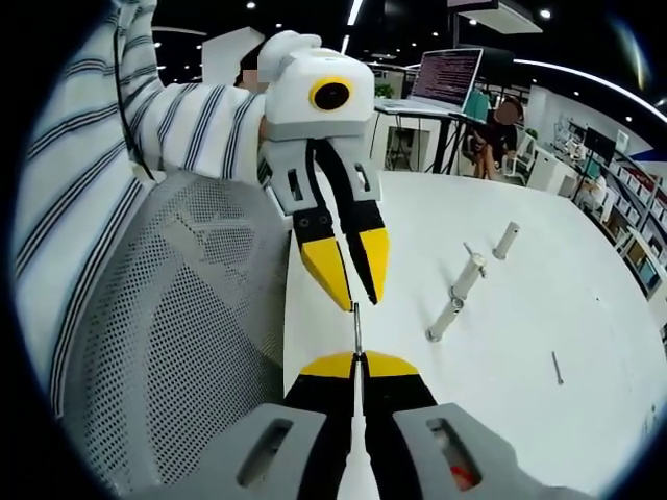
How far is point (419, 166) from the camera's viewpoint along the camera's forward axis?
6.722 feet

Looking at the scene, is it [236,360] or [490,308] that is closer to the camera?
[236,360]

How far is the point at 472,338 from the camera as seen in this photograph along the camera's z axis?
20.8 cm

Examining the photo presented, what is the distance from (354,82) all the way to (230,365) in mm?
245

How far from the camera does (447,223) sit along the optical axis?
0.369 m

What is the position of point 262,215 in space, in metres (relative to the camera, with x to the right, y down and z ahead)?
(-0.118, -0.054, 0.287)

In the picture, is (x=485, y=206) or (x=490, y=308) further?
(x=485, y=206)

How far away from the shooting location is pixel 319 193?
0.474 feet

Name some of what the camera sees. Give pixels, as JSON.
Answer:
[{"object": "held cotter pin", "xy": [355, 327]}]

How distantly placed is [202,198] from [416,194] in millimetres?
398

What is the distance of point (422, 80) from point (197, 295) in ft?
3.065

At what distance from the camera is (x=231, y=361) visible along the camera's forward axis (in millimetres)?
169

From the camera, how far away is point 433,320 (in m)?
0.228

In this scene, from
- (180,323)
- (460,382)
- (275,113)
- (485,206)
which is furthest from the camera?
(485,206)

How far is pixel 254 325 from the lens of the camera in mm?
217

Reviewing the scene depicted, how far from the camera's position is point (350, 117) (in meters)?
0.135

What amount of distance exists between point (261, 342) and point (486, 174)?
222.9 centimetres

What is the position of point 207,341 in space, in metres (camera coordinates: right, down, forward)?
(-0.124, 0.078, 0.157)
